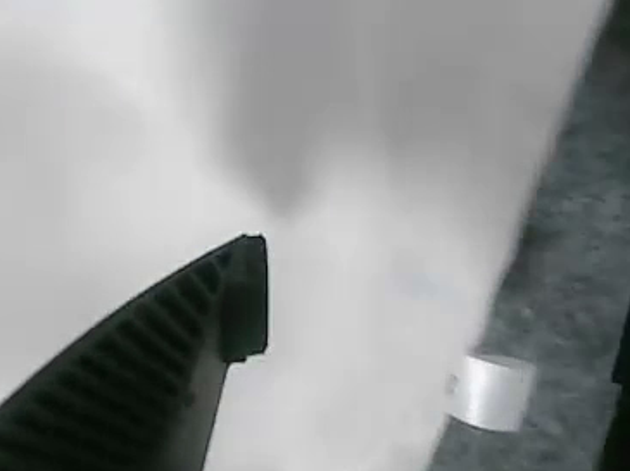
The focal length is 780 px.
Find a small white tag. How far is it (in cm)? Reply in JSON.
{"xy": [492, 390], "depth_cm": 15.5}
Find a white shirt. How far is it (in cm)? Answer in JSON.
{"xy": [149, 14], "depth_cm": 14.4}
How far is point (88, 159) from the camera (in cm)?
15.5
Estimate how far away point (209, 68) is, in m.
0.145
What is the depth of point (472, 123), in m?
0.141
